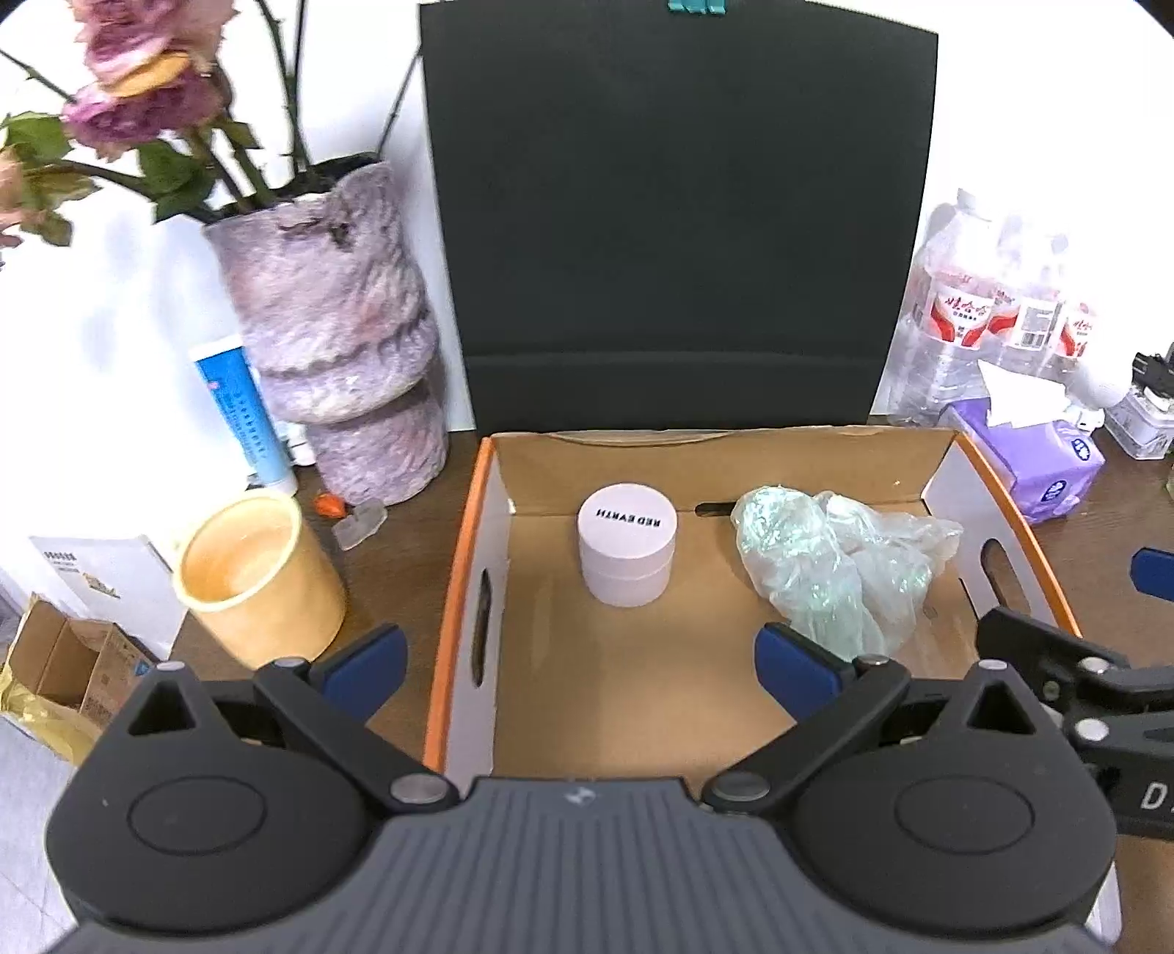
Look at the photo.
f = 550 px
Can you measure the pale pink jar at (626, 555) to the box at (470, 558)? Report lengths in millimeters. Just the number.
80

Test: the pale pink jar at (626, 555) width greater than 20 millimetres? Return a boolean.
true

What's the depth of the white-and-blue tube at (243, 412) in this frame? Report lengths in millimeters. Just the number.
348

